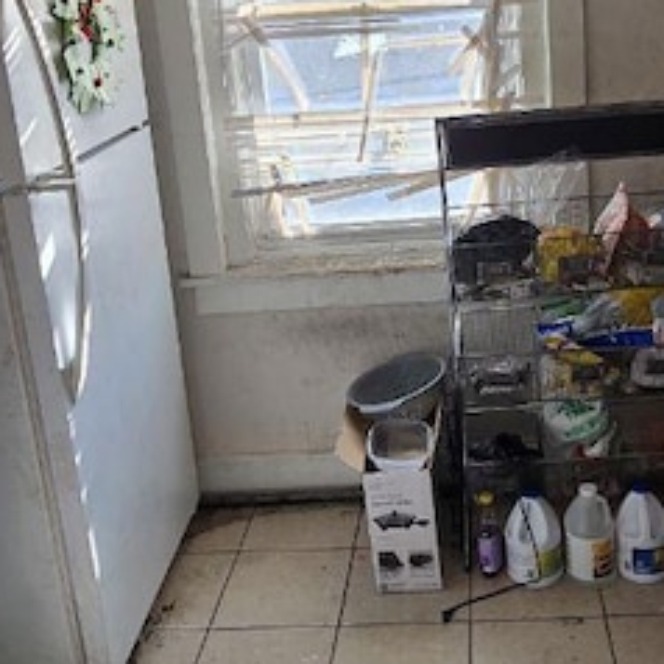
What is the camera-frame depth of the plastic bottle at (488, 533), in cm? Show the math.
Edges: (487, 489), (489, 578)
Actual span across the view ≈ 22.2 cm
Span in pixels = sqrt((489 - 487)^2 + (578 - 489)^2) = 89 px
Focal length ≈ 930 px
Depth = focal length * actual span / span in pixels = 930 * 22.2 / 89 = 232.0 cm
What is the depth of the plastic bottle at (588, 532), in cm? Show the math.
Edges: (588, 480), (588, 584)
Actual span across the view ≈ 25.3 cm
Span in pixels = 584 - 480 = 104 px
Depth = focal length * actual span / span in pixels = 930 * 25.3 / 104 = 226.2 cm
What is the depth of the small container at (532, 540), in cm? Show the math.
Edges: (529, 493), (533, 587)
Actual span across the view ≈ 22.9 cm
Span in pixels = sqrt((533 - 529)^2 + (587 - 493)^2) = 94 px
Depth = focal length * actual span / span in pixels = 930 * 22.9 / 94 = 226.6 cm
